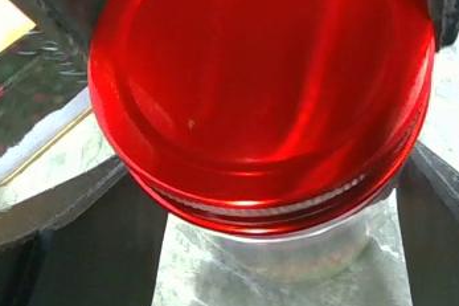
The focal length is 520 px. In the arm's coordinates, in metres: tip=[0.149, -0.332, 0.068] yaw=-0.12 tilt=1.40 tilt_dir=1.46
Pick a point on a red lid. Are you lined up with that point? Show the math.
Red lid: at (261, 56)
Spot straight below the gripper: (287, 147)
Error right in the picture ≈ 0.001 m
Error up in the picture ≈ -0.012 m, after correcting for the viewing angle (in raw pixels, the point is above the landing spot)
Picture right, in the arm's axes = (cos(yaw), sin(yaw)) = (cos(-0.12), sin(-0.12)) = (0.993, -0.120)
Picture up, in the arm's axes = (-sin(yaw), cos(yaw)) = (0.120, 0.993)
Move = error right × picture right + error up × picture up = 0.001 × (0.993, -0.120) + (-0.012) × (0.120, 0.993) = (0.000, -0.012) m
Target = tip + move = (0.149, -0.332) + (0.000, -0.012) = (0.149, -0.344) m
Distance to move = √(0.000² + (-0.012)²) = 0.012 m
Lined up (within 0.02 m)? 0.012 < 0.02, so yes
